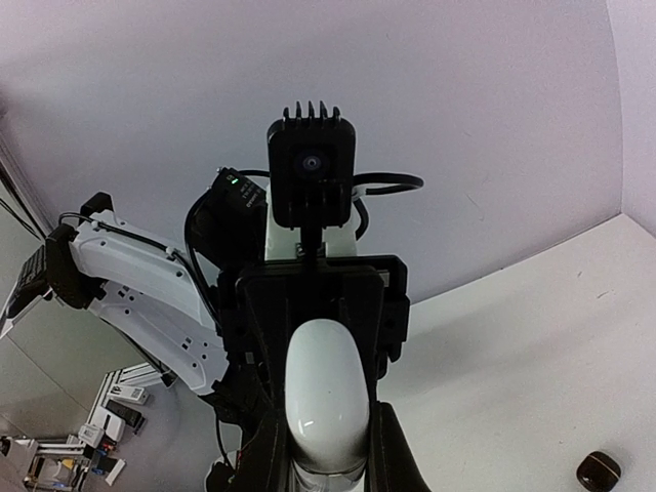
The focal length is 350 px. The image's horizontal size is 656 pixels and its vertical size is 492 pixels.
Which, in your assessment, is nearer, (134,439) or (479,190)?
(479,190)

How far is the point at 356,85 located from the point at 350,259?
0.344m

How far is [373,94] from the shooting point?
1.487 ft

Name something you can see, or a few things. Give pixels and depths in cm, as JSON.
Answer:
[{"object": "case", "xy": [326, 394], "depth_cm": 8.3}]

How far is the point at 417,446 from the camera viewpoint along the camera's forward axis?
411 mm

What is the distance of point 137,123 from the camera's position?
0.450 metres

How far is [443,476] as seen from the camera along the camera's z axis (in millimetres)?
361

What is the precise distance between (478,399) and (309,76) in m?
0.500

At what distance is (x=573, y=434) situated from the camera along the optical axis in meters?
0.318

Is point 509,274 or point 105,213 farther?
point 509,274

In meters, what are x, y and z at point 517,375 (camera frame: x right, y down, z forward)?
(0.279, 0.183, 0.424)

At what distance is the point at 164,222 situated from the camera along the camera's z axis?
53.8 cm

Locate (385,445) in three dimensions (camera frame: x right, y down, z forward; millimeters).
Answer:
(15, 46, 72)

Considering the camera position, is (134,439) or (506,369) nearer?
(506,369)

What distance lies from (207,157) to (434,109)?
0.336m

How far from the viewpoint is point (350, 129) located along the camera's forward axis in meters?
0.133

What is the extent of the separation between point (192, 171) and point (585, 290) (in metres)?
0.659

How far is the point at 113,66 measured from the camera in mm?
400
